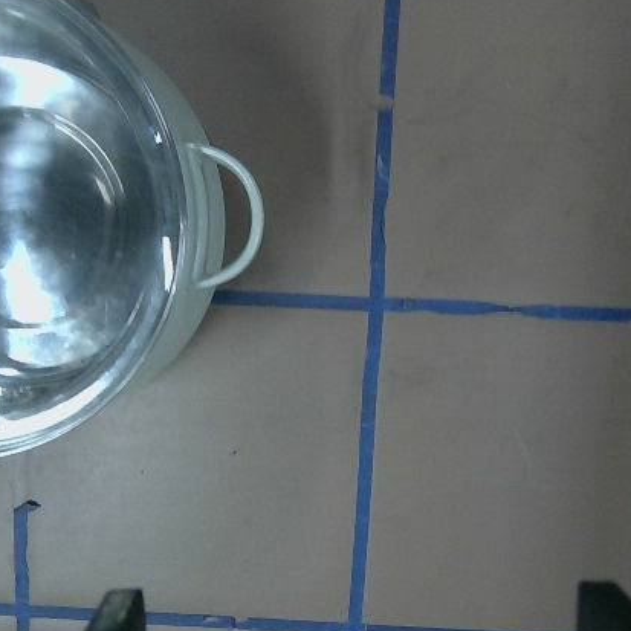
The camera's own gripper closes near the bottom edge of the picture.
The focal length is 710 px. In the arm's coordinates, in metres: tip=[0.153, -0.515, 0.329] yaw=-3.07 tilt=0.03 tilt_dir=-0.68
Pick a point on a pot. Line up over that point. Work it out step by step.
Pot: at (17, 246)
Going straight down, the gripper lands at: (333, 385)
Error right in the image ≈ -0.162 m
Error up in the image ≈ 0.093 m
Image right, in the arm's axes = (cos(yaw), sin(yaw)) = (cos(-3.07), sin(-3.07)) = (-0.997, -0.072)
Image up, in the arm's axes = (-sin(yaw), cos(yaw)) = (0.072, -0.997)
Move = error right × image right + error up × image up = -0.162 × (-0.997, -0.072) + 0.093 × (0.072, -0.997) = (0.168, -0.081) m
Target = tip + move = (0.153, -0.515) + (0.168, -0.081) = (0.321, -0.596) m
Distance to move = √(0.168² + (-0.081)²) = 0.187 m
Lined up to begin with (within 0.02 m)? 0.187 ≥ 0.02, so no
